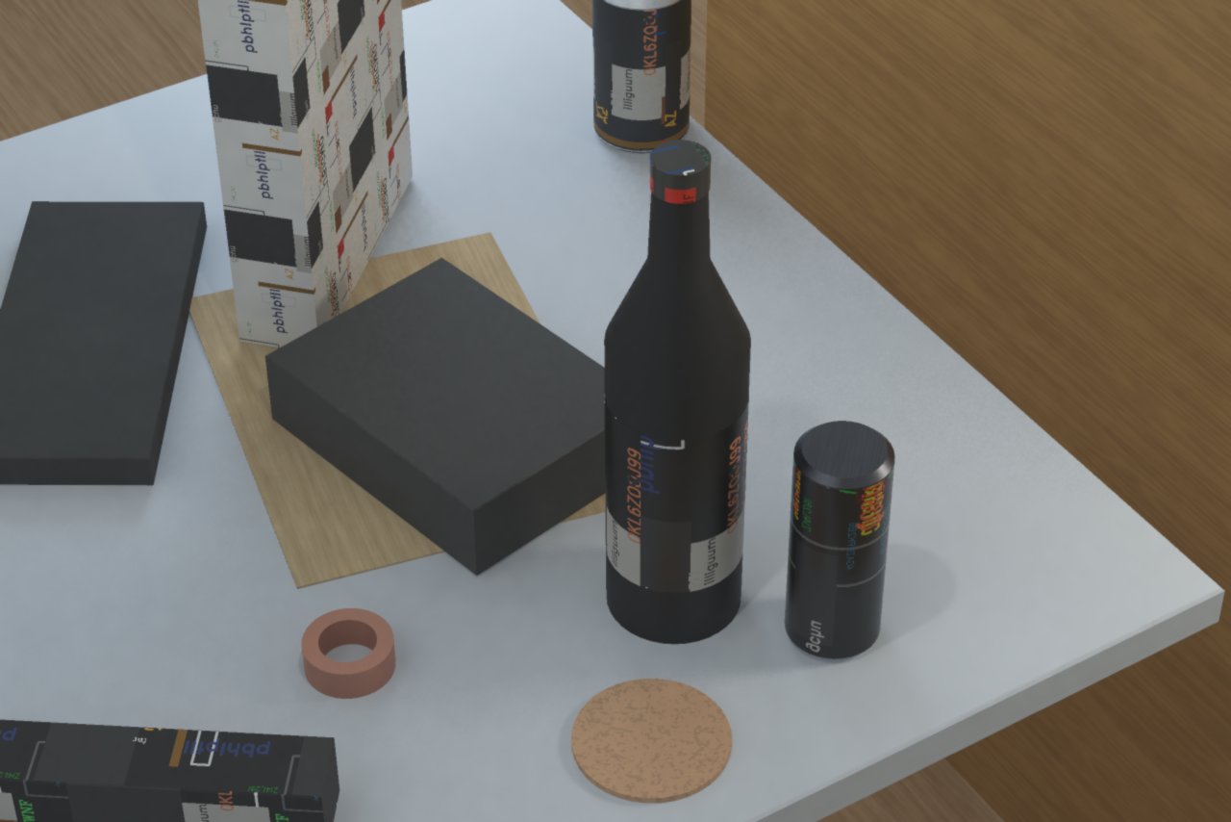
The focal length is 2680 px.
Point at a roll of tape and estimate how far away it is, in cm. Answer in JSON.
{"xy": [351, 673], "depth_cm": 143.7}
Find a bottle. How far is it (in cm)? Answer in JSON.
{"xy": [676, 422], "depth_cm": 137.2}
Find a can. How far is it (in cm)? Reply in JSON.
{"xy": [838, 538], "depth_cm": 140.5}
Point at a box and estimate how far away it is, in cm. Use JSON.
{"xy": [449, 412], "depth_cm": 154.7}
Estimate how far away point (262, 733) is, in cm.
137.3
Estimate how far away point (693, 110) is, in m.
2.977
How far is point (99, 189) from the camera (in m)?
1.801
